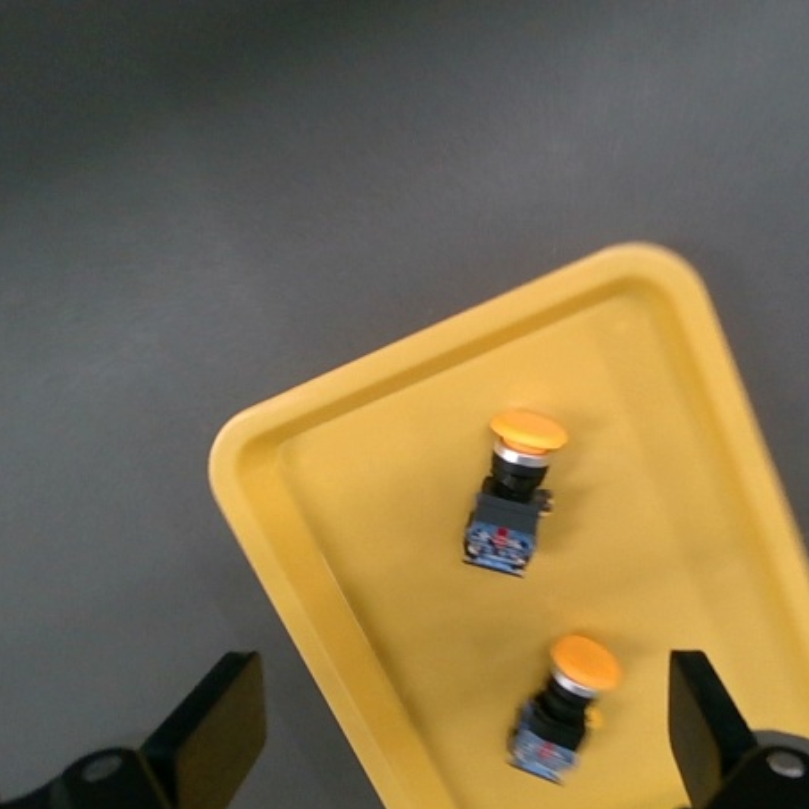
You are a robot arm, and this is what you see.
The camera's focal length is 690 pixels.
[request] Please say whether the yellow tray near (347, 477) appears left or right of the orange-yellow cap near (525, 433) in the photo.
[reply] left
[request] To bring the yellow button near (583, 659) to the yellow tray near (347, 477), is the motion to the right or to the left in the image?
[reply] left
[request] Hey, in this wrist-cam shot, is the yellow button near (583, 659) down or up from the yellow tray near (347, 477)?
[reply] down
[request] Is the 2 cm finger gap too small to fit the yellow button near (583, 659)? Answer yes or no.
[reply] yes
